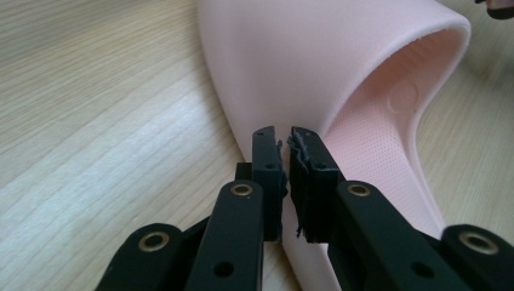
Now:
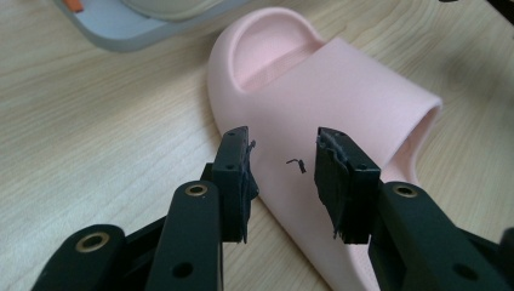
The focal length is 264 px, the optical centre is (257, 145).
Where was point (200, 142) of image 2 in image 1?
[178, 77]
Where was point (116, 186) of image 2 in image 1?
[74, 122]
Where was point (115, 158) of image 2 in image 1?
[72, 90]
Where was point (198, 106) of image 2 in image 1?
[175, 35]
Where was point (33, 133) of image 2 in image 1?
out of view
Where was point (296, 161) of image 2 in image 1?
moved
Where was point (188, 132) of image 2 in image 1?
[163, 65]
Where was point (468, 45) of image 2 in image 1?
out of view
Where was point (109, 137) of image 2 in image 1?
[63, 65]
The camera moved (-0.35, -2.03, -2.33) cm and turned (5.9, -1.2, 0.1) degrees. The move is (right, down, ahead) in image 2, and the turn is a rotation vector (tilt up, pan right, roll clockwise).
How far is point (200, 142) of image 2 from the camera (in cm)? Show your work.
In image 1: (178, 77)
Lens distortion: small
With the camera's turn undone = (178, 77) rotated by (-5.9, 1.2, -0.1) degrees = (185, 106)
Shift in y = 106 - 142 = -36 px
Pixels from centre = 106 - 145 = -39 px
Depth = (focal length * move down - pixels from centre * move ahead) / shift = (264 * (-2.03) - (-39) * (-2.33)) / (-36) = (-535.92 - 90.87) / (-36) = -626.79 / (-36) = 17.4 cm
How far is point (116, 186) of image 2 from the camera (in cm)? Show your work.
In image 1: (74, 122)
Lens distortion: small
With the camera's turn undone = (74, 122) rotated by (-5.9, 1.2, -0.1) degrees = (83, 150)
Shift in y = 150 - 186 = -36 px
Pixels from centre = 150 - 145 = 5 px
Depth = (focal length * move down - pixels from centre * move ahead) / shift = (264 * (-2.03) - 5 * (-2.33)) / (-36) = (-535.92 - (-11.65)) / (-36) = -524.27 / (-36) = 14.6 cm
